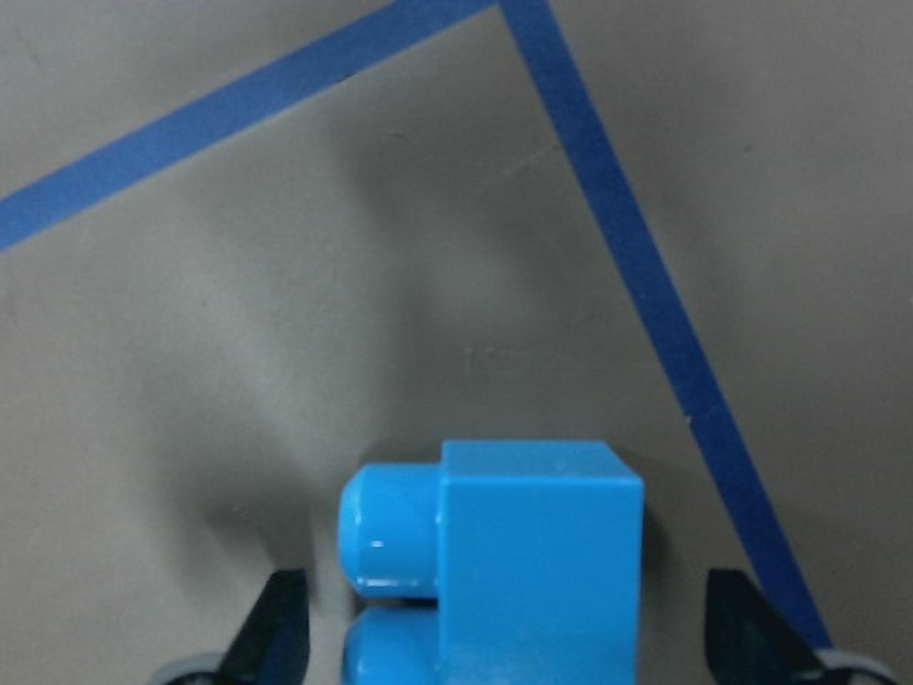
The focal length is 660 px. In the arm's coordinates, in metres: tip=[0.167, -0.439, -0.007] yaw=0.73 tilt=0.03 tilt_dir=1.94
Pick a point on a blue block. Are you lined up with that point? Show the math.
Blue block: at (515, 531)
Going straight down, the gripper lands at: (511, 581)
Gap right in the image: about -0.002 m
Gap up in the image: about 0.026 m
Image right, in the arm's axes = (cos(yaw), sin(yaw)) = (cos(0.73), sin(0.73)) = (0.745, 0.667)
Image up, in the arm's axes = (-sin(yaw), cos(yaw)) = (-0.667, 0.745)
Move = gap right * image right + gap up * image up = -0.002 * (0.745, 0.667) + 0.026 * (-0.667, 0.745) = (-0.019, 0.018) m
Target = tip + move = (0.167, -0.439) + (-0.019, 0.018) = (0.148, -0.421) m
Distance to move = sqrt((-0.019)^2 + 0.018^2) = 0.026 m
Lined up (within 0.02 m)? 0.026 >= 0.02, so no
